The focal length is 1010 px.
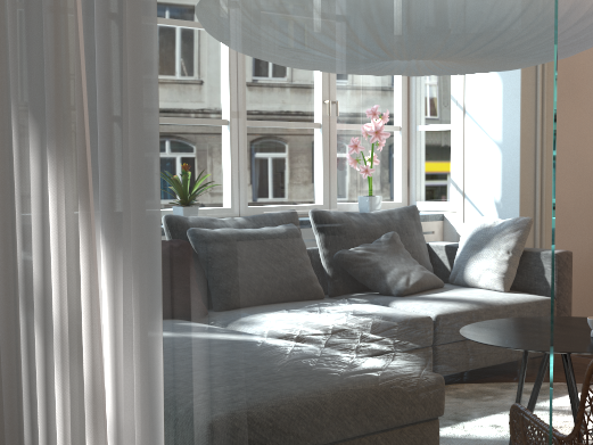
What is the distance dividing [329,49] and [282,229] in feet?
1.31

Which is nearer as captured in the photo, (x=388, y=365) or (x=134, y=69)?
(x=388, y=365)

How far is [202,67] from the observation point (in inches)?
94.3

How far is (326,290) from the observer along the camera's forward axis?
6.80 feet

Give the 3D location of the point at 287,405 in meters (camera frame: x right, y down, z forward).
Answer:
(-0.02, 0.40, 2.19)

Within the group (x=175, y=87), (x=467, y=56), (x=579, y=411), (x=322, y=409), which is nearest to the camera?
(x=467, y=56)

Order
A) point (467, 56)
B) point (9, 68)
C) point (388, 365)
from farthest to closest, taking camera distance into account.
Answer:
point (388, 365), point (467, 56), point (9, 68)

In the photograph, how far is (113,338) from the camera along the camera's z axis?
2547mm

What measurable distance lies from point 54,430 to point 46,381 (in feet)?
0.19

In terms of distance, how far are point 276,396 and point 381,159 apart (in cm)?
62

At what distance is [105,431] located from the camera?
1.07 metres

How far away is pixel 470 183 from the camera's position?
1.75 meters

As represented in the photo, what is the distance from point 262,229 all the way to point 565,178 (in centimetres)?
443

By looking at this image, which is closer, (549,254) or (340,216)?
(549,254)

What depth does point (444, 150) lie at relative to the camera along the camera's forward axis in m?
1.80

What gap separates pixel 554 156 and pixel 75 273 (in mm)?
840

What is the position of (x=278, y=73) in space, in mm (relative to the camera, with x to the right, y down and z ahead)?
(-37, -317, 2168)

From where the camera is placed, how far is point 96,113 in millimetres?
2596

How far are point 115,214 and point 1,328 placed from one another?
1498 mm

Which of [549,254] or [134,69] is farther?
[134,69]

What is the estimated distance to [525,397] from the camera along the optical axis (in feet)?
5.48

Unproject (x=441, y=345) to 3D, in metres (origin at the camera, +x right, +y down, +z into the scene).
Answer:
(0.26, 0.22, 1.82)

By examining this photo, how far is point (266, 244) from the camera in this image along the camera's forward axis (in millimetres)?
2226
